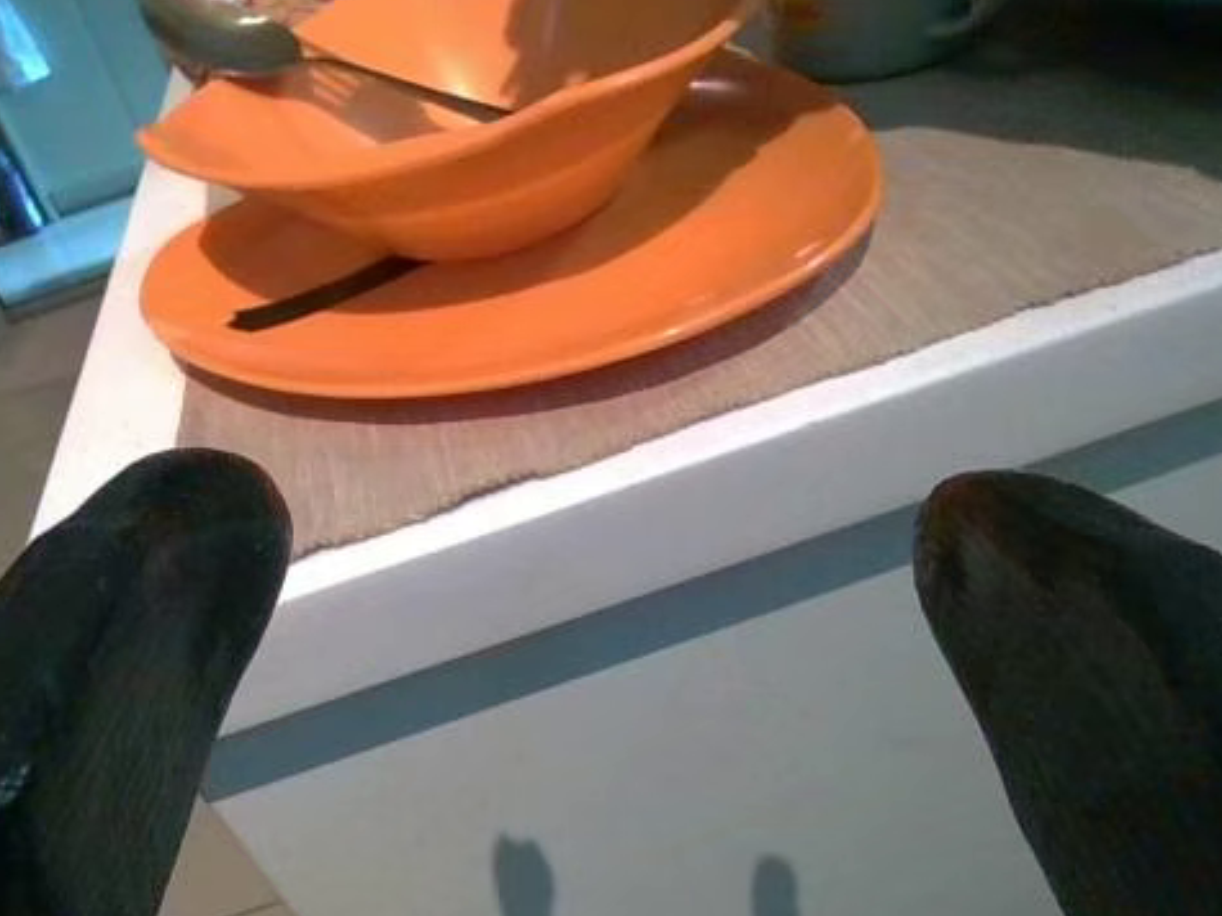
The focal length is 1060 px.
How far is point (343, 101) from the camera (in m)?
0.381
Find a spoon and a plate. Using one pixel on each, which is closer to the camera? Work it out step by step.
Spoon: at (217, 37), depth ≈ 35.9 cm
Plate: at (752, 191), depth ≈ 31.0 cm
Depths: 31.0 < 35.9
Closer to the camera: plate
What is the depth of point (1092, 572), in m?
0.077
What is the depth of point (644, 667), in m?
0.282
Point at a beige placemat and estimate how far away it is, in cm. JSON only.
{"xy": [1092, 153], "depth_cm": 29.1}
